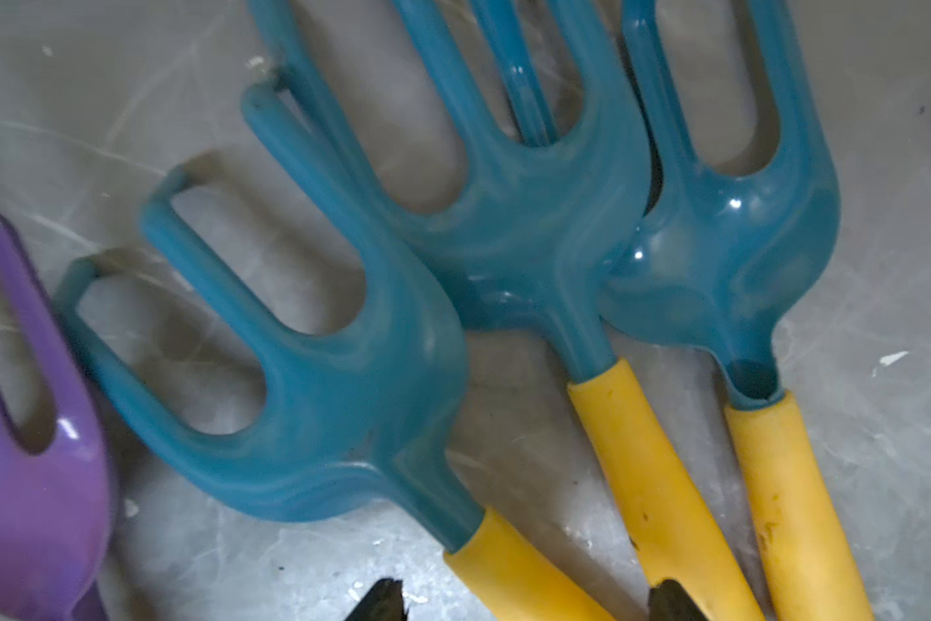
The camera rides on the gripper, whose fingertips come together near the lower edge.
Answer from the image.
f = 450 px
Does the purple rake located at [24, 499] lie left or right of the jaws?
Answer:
left
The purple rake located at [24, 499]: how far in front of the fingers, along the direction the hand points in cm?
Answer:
approximately 1.7 cm
